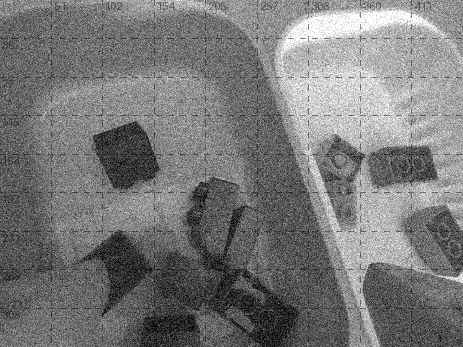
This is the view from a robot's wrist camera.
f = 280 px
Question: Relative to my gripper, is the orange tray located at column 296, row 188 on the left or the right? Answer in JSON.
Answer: {"estimate": "right"}

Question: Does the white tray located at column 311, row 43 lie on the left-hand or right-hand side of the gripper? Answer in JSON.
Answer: {"estimate": "right"}

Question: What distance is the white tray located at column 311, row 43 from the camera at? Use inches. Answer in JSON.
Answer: {"estimate_in": 8.1}

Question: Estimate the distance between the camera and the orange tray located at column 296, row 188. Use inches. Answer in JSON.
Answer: {"estimate_in": 6.5}

